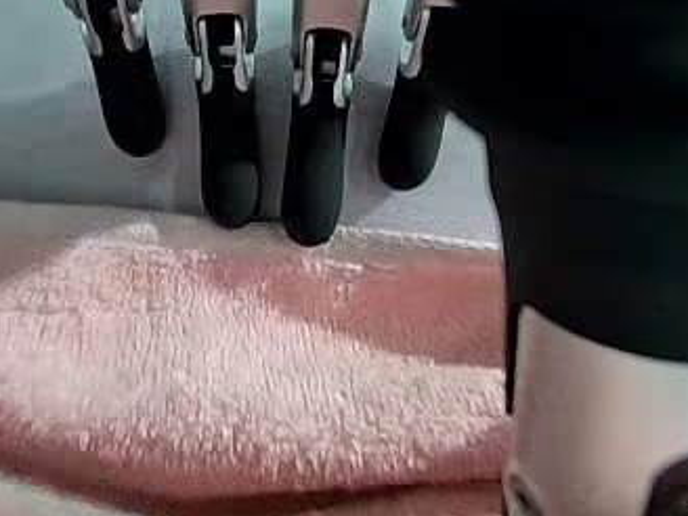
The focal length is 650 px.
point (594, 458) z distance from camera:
6 centimetres
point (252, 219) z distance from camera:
15 centimetres
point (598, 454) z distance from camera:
6 centimetres
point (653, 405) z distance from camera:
6 centimetres
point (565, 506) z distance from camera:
7 centimetres
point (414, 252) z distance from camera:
15 centimetres
